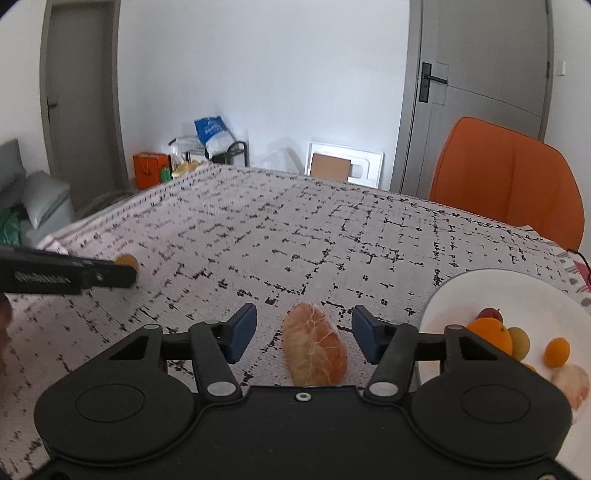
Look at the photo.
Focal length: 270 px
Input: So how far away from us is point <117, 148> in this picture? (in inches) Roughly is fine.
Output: 81
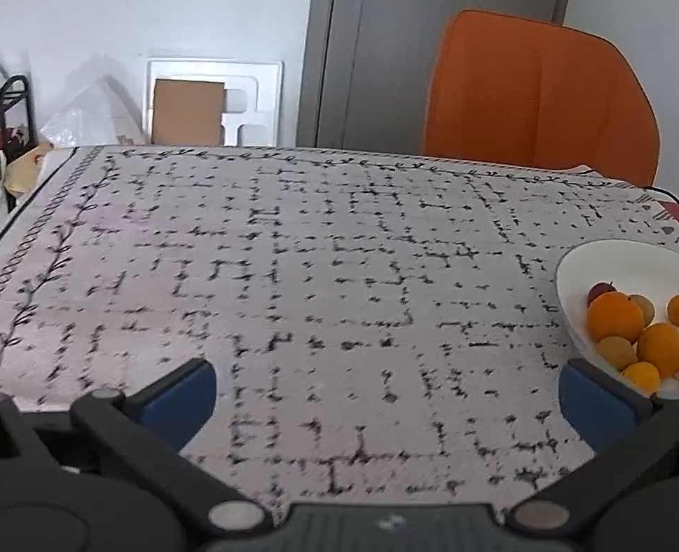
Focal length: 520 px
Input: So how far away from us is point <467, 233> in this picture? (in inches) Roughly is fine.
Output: 17
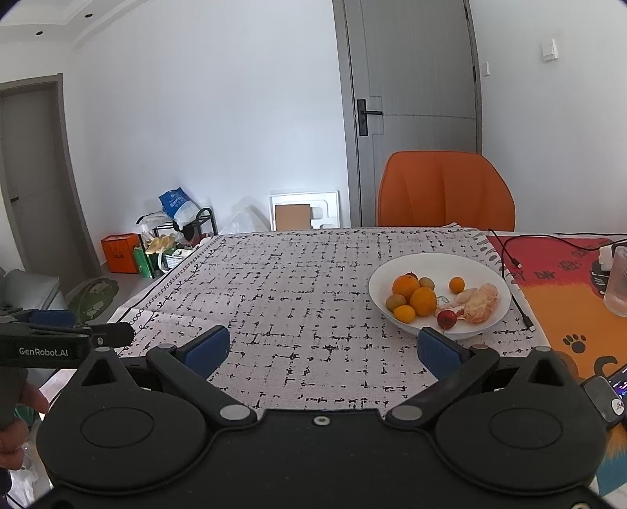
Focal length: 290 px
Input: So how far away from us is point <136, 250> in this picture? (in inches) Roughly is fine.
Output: 81
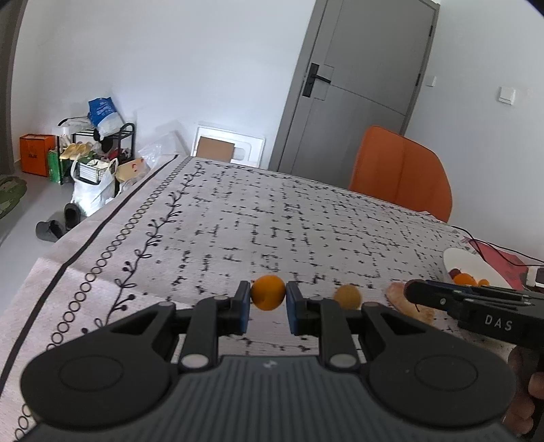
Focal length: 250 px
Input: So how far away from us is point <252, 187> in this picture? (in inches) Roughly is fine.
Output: 16
